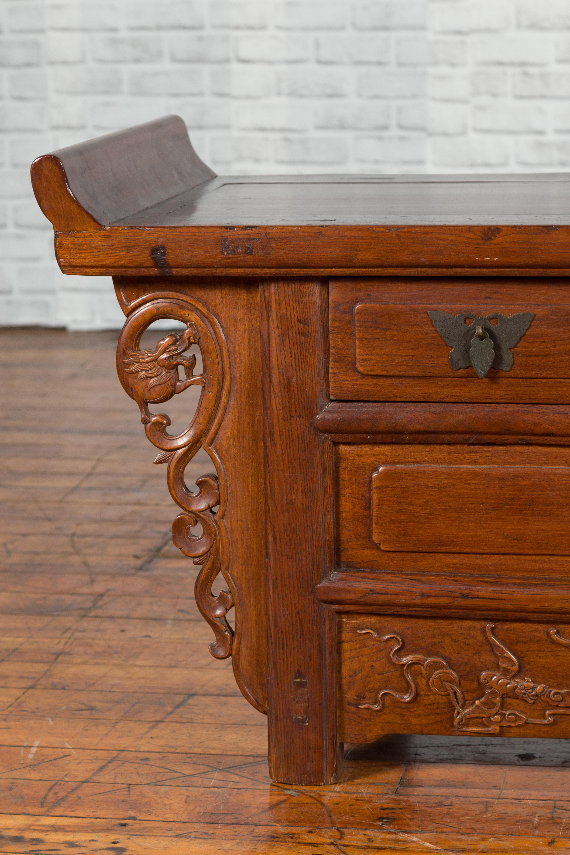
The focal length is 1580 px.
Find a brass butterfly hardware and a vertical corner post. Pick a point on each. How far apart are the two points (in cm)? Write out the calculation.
Brass butterfly hardware: at (481, 338), depth ≈ 152.2 cm
Vertical corner post: at (298, 533), depth ≈ 160.6 cm
Gap in the image plane ≈ 26.2 cm
Depth gap = 160.6 - 152.2 = 8.4 cm
Total distance = sqrt(gap in the image plane^2 + depth gap^2) = sqrt(26.2^2 + 8.4^2) = 27.5 cm
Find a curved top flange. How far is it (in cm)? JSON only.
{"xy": [117, 175], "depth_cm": 166.0}
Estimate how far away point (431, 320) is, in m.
1.537
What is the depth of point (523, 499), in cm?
156.6
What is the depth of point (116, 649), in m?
2.004
